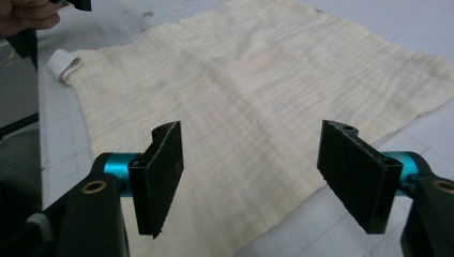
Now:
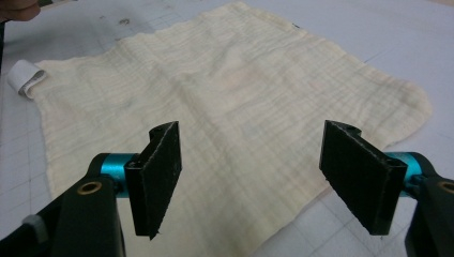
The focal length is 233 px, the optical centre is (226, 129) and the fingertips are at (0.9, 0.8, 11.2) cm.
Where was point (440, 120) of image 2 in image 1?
out of view
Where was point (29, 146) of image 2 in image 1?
[71, 125]
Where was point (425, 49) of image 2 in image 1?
out of view
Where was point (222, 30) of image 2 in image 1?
[244, 17]
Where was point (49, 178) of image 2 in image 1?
[94, 151]
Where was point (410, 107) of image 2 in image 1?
[440, 79]
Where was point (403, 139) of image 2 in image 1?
[434, 109]
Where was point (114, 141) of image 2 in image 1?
[150, 119]
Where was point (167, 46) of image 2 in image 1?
[192, 34]
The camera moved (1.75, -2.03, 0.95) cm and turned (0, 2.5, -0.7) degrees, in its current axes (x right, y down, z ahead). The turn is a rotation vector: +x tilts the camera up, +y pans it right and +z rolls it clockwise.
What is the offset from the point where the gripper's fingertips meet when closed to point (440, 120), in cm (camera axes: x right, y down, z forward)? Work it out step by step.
Same point in image 1: out of view, so can't triangulate
Estimated depth ~ 17.5 cm
Right of the camera ~ 16.3 cm
Down from the camera ~ -0.6 cm
From the fingertips = (right, down, depth) - fingertips = (16.3, -0.6, 17.5) - (0.9, 0.8, 11.2) = (15.4, -1.4, 6.3) cm
Would closing now pinch that exact spot? no
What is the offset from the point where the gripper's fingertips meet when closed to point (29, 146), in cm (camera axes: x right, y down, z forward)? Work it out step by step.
Same point in image 1: (71, 125)
Lens distortion: small
Corrected for the turn = (71, 125) rotated by (0, -2.5, 0.7) degrees = (56, 123)
Parallax in x = 56 - 29 = 27 px
Pixels from centre = 56 - 226 = -170 px
Depth = (focal length * move right - pixels from centre * move ahead) / parallax = (233 * 1.75 - (-170) * 0.95) / 27 = (407.75 - (-161.5)) / 27 = 569.25 / 27 = 21.1 cm
Right of the camera ~ -18.0 cm
Down from the camera ~ 1.6 cm
From the fingertips = (right, down, depth) - fingertips = (-18.0, 1.6, 21.1) - (0.9, 0.8, 11.2) = (-18.9, 0.8, 9.9) cm
Would closing now pinch that exact spot? no
